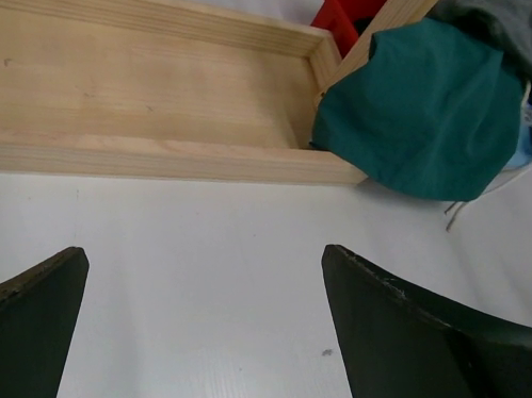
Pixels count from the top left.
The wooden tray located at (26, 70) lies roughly 410 mm from the fingertips.
